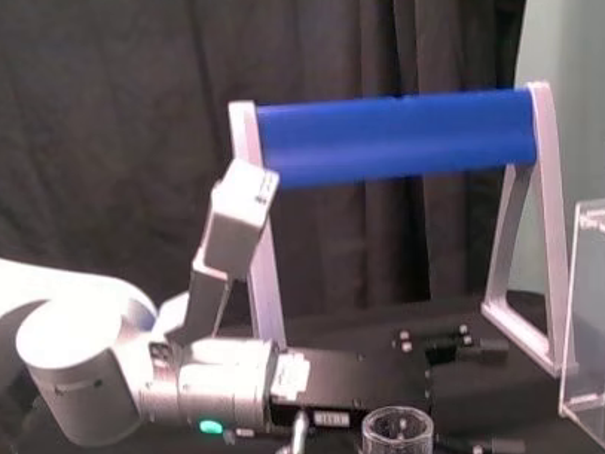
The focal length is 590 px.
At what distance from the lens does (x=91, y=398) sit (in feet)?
1.102

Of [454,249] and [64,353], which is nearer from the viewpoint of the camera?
[64,353]

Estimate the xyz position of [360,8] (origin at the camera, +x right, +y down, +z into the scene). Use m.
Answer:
(0.098, -0.361, 0.994)

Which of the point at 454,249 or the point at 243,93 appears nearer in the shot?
the point at 454,249

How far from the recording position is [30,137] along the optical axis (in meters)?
1.143

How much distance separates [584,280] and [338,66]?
70.4 cm

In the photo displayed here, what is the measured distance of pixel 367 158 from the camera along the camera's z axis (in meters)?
0.518

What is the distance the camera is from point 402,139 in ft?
1.711

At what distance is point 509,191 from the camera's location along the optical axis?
1.979 feet

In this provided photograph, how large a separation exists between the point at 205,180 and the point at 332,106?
701 millimetres

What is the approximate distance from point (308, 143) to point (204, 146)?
2.268 feet

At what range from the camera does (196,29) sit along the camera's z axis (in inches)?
44.11

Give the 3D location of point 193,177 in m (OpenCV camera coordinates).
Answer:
(-0.209, -0.094, 1.182)

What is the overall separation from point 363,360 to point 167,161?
0.889 meters

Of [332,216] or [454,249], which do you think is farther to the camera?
[332,216]

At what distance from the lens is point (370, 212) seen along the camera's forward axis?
1.048m

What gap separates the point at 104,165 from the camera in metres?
1.164
